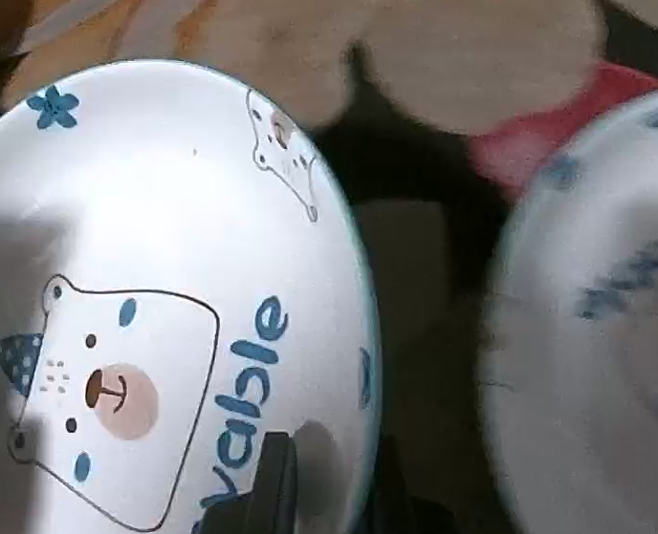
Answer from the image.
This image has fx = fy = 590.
The point at (x=86, y=258) closer than 0.29 meters to the lens?
(1) Yes
(2) No
1
The point at (x=266, y=133) closer than 0.2 meters to the lens?
(1) Yes
(2) No
1
The point at (x=645, y=527) closer than 0.07 meters to the lens?
(1) Yes
(2) No
2
The point at (x=113, y=403) closer than 0.067 meters to the lens?
(1) Yes
(2) No
2
The point at (x=99, y=467) closer than 0.33 meters to the lens?
(1) No
(2) Yes
2
The point at (x=127, y=351) closer than 0.087 meters to the lens?
(1) Yes
(2) No
2
Check whether the distance from the camera to the point at (x=291, y=143) is below 0.3 meters.
(1) No
(2) Yes
2
